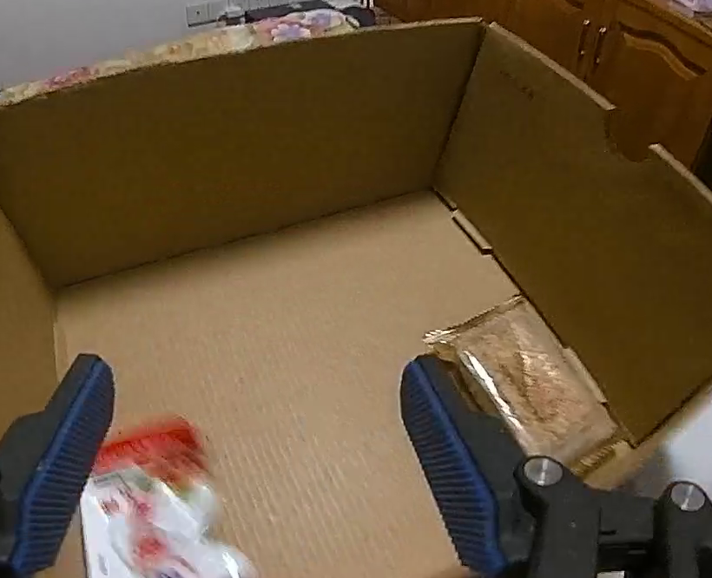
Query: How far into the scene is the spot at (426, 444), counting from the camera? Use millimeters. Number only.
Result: 103
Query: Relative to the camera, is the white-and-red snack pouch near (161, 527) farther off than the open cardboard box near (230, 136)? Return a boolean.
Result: False
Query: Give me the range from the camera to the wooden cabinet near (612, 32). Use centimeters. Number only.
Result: 115
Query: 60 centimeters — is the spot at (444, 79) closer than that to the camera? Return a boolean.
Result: True
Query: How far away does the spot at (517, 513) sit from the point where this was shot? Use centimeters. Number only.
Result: 8
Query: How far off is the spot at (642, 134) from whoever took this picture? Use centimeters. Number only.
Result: 122
